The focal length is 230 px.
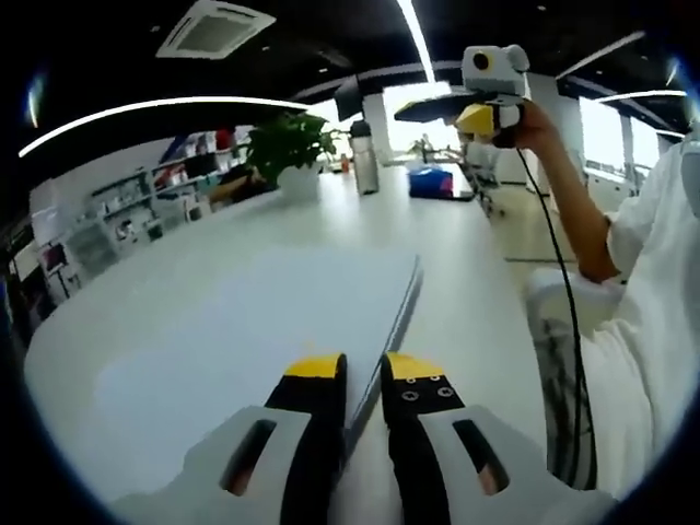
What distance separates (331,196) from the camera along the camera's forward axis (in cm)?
77.7

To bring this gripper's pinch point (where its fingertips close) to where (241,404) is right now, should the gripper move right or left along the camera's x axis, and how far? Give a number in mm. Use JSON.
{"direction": "left", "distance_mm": 72}

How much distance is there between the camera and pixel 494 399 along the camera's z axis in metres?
0.098

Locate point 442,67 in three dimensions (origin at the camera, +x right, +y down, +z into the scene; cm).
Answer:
(174.0, -404.0, 346.8)

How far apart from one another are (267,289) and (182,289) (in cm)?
17.2

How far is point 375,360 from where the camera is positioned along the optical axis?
5.16 inches

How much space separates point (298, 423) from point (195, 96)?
4.821 metres

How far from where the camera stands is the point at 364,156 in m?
0.663

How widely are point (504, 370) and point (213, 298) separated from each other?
0.298m

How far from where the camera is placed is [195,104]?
3.051m

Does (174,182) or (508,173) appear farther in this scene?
(508,173)

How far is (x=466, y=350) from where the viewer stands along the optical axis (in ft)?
0.454

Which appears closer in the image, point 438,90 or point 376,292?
point 376,292

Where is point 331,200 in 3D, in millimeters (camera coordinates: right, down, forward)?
(-91, -176, 710)

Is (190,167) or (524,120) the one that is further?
(190,167)

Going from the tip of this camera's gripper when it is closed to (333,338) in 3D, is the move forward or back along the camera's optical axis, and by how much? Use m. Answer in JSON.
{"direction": "forward", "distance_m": 0.035}

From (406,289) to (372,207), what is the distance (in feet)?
1.213

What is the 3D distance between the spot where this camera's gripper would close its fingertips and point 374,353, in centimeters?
2.0

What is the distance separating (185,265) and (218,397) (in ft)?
1.225

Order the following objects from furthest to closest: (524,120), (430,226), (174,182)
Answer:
(174,182) > (430,226) > (524,120)

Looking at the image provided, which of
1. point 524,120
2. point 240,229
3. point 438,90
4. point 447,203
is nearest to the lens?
point 524,120

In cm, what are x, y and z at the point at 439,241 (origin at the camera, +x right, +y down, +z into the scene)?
(11.0, -2.2, 31.2)

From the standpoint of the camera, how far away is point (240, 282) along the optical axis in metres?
0.264

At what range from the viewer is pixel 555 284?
267 millimetres

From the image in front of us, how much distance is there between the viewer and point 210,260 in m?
0.368

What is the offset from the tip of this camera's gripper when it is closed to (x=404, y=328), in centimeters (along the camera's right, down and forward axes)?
(3.6, 0.5, 4.6)
